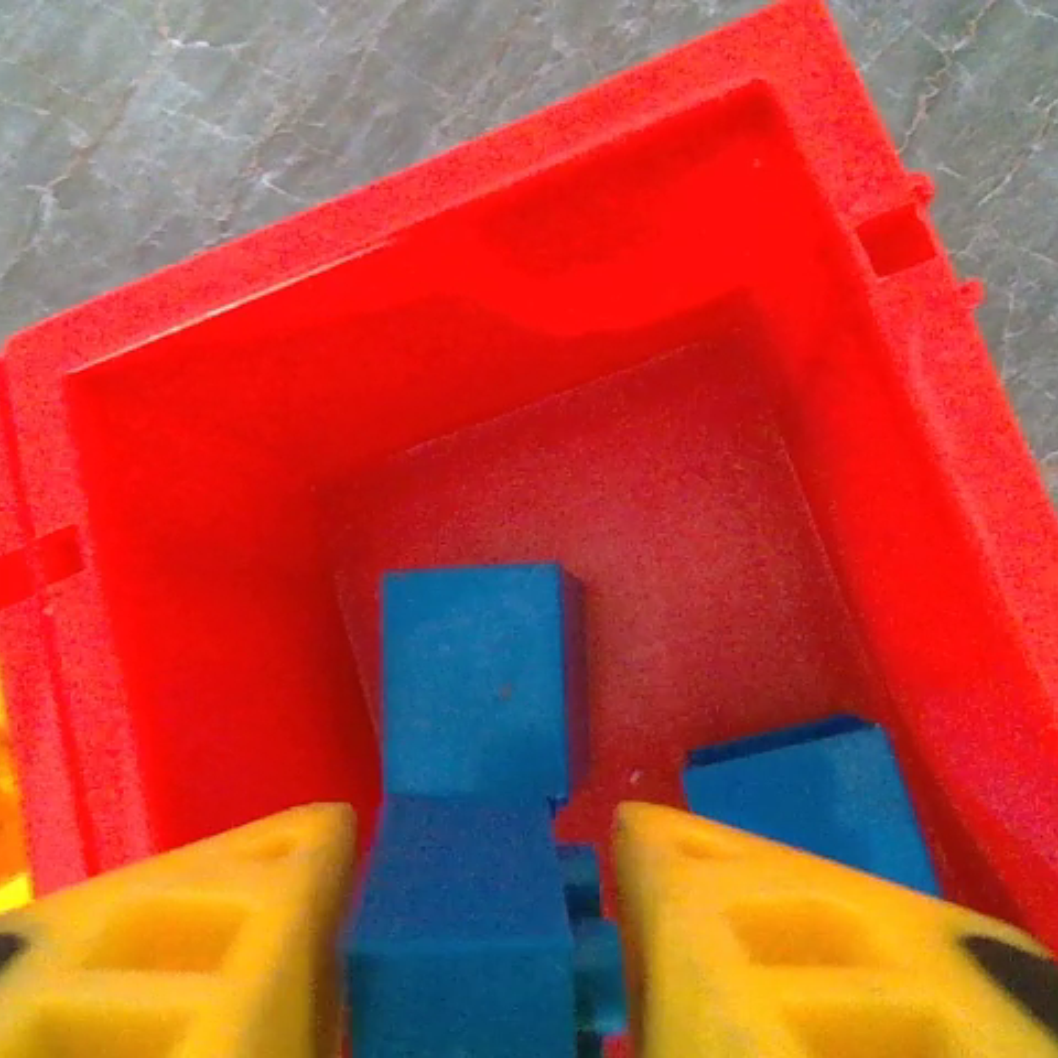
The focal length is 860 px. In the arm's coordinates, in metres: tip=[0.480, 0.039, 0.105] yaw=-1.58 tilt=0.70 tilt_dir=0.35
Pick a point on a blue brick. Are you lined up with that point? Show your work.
Blue brick: pixel (455, 937)
Spot straight below the gripper: (488, 845)
Error right in the image: about 0.004 m
Error up in the image: about -0.003 m
Image right, in the arm's axes = (cos(yaw), sin(yaw)) = (cos(-1.58), sin(-1.58)) = (-0.009, -1.000)
Image up, in the arm's axes = (-sin(yaw), cos(yaw)) = (1.000, -0.009)
Move = error right * image right + error up * image up = 0.004 * (-0.009, -1.000) + (-0.003) * (1.000, -0.009) = (-0.003, -0.004) m
New position = tip + move = (0.480, 0.039) + (-0.003, -0.004) = (0.477, 0.035) m
Distance to move = sqrt((-0.003)^2 + (-0.004)^2) = 0.005 m
Lined up (within 0.02 m)? 0.005 < 0.02, so yes
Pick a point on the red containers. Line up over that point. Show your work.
Red containers: pixel (433, 254)
Spot straight below the gripper: (488, 845)
Error right in the image: about -0.010 m
Error up in the image: about 0.075 m
Image right, in the arm's axes = (cos(yaw), sin(yaw)) = (cos(-1.58), sin(-1.58)) = (-0.009, -1.000)
Image up, in the arm's axes = (-sin(yaw), cos(yaw)) = (1.000, -0.009)
Move = error right * image right + error up * image up = -0.010 * (-0.009, -1.000) + 0.075 * (1.000, -0.009) = (0.075, 0.009) m
New position = tip + move = (0.480, 0.039) + (0.075, 0.009) = (0.555, 0.048) m
Distance to move = sqrt(0.075^2 + 0.009^2) = 0.076 m
Already lined up (within 0.02 m)? 0.076 >= 0.02, so no
